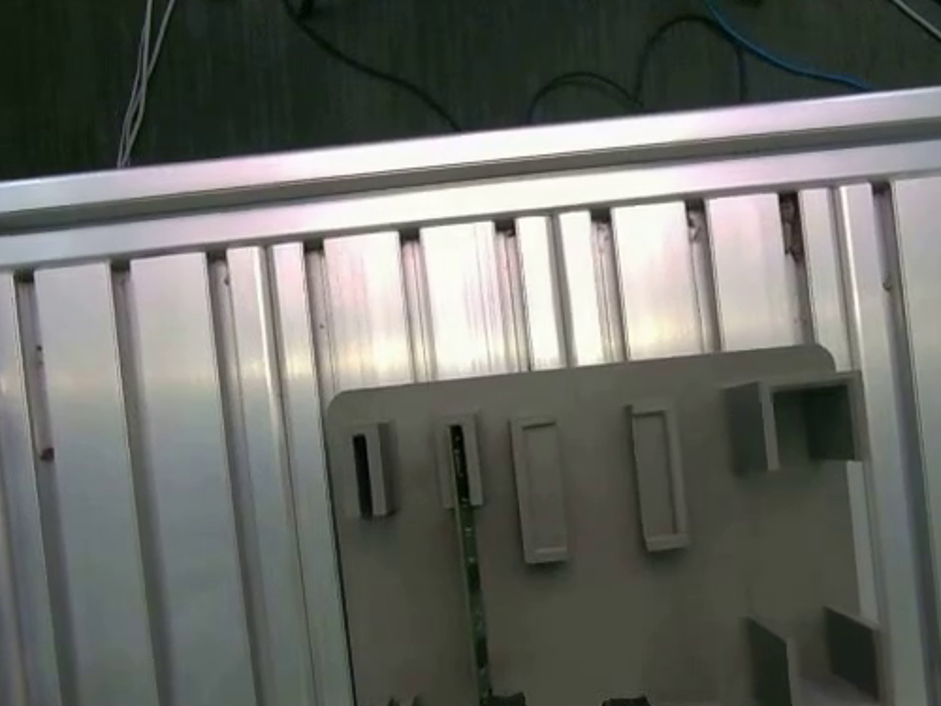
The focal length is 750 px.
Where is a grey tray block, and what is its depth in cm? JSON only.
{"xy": [620, 620], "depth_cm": 29.8}
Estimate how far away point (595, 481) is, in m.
0.298
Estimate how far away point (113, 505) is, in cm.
30.2
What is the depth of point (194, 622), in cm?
30.2
